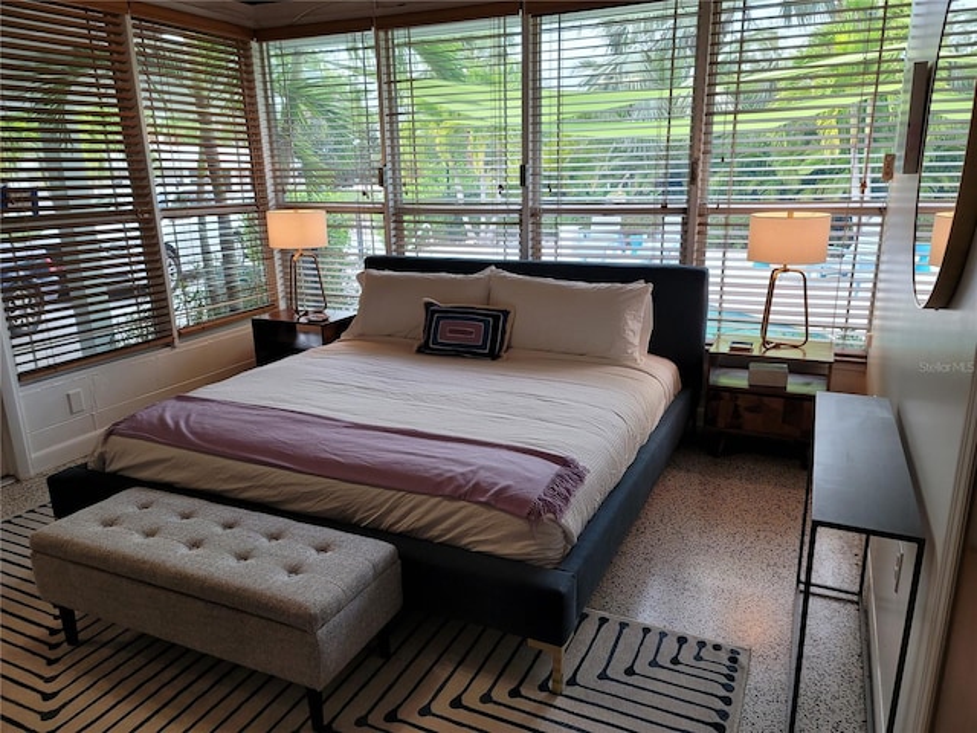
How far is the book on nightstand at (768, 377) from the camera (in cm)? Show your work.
Opposite edges: (748, 373), (788, 376)
Actual size ~ 20.9 cm
Apparent size = sqrt((788 - 748)**2 + (376 - 373)**2) = 40 px
Focal length ~ 680 px
Depth = focal length * actual size / apparent size = 680 * 20.9 / 40 = 355.3 cm
